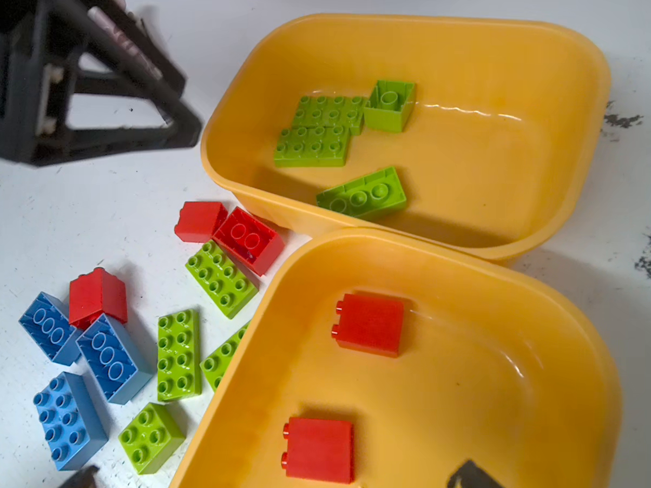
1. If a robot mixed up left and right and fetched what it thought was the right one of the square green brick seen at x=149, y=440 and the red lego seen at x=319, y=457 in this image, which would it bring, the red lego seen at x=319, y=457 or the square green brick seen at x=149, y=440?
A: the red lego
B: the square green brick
B
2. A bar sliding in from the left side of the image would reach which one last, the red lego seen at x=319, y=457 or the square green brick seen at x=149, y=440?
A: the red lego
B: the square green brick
A
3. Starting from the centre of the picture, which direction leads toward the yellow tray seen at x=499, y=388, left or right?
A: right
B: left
A
